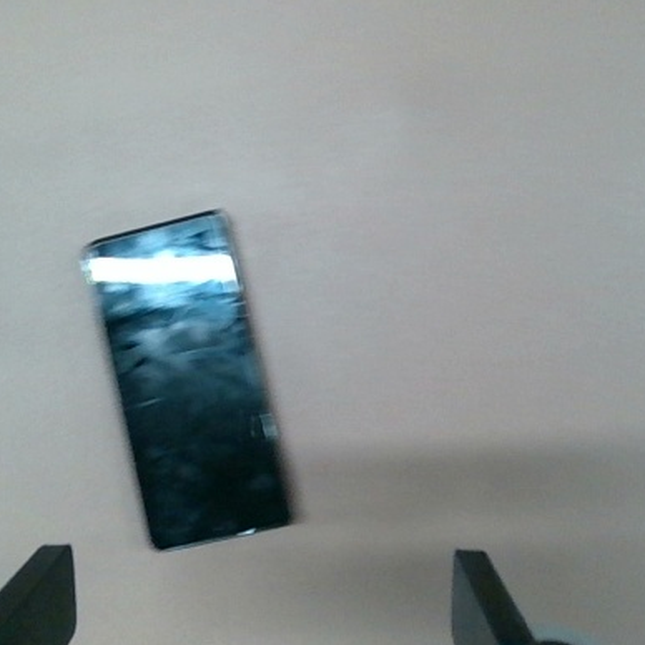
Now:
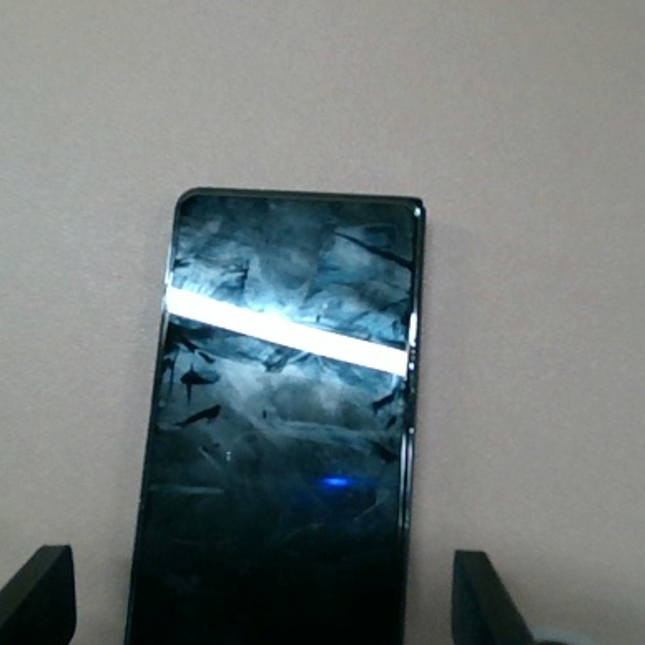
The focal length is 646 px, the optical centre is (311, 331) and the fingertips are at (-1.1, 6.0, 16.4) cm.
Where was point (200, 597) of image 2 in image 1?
[169, 454]
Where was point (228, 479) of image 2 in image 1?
[162, 392]
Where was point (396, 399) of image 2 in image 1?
[234, 325]
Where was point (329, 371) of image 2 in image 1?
[196, 320]
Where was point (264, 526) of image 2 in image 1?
[187, 410]
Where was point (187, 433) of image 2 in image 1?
[133, 375]
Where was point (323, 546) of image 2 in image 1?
[222, 409]
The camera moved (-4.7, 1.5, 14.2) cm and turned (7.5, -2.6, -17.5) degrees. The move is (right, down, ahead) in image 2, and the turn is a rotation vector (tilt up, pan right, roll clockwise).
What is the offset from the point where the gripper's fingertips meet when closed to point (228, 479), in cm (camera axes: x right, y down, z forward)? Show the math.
In image 1: (162, 392)
Lens distortion: small
Without the rotation = (162, 392) rotated by (-7.5, 2.6, 17.5) degrees = (166, 432)
Shift in x = 166 - 228 = -62 px
Pixels from centre = 166 - 311 = -145 px
Depth = (focal length × move right - pixels from centre × move ahead) / shift = (646 × (-4.7) - (-145) × 14.2) / (-62) = (-3036.2 - (-2059)) / (-62) = -977.2 / (-62) = 15.8 cm
Right of the camera = (x - centre x) × depth / focal length = (228 - 311) × 15.8 / 646 = -2.0 cm
Down from the camera = (y - centre y) × depth / focal length = (479 - 331) × 15.8 / 646 = 3.6 cm
Offset = (right, down, depth) - fingertips = (-2.0, 3.6, 15.8) - (-1.1, 6.0, 16.4) = (-0.9, -2.4, -0.6) cm
Between the fingers? no
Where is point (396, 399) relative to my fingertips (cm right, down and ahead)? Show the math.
In image 1: (234, 325)
Lens distortion: small
Without the rotation = (234, 325) rotated by (-7.5, 2.6, 17.5) degrees = (255, 390)
Shift in x = 255 - 396 = -141 px
Pixels from centre = 255 - 311 = -56 px
Depth = (focal length × move right - pixels from centre × move ahead) / shift = (646 × (-4.7) - (-56) × 14.2) / (-141) = (-3036.2 - (-795.2)) / (-141) = -2241 / (-141) = 15.9 cm
Right of the camera = (x - centre x) × depth / focal length = (396 - 311) × 15.9 / 646 = 2.1 cm
Down from the camera = (y - centre y) × depth / focal length = (399 - 331) × 15.9 / 646 = 1.7 cm
Offset = (right, down, depth) - fingertips = (2.1, 1.7, 15.9) - (-1.1, 6.0, 16.4) = (3.2, -4.3, -0.5) cm
Between the fingers? no
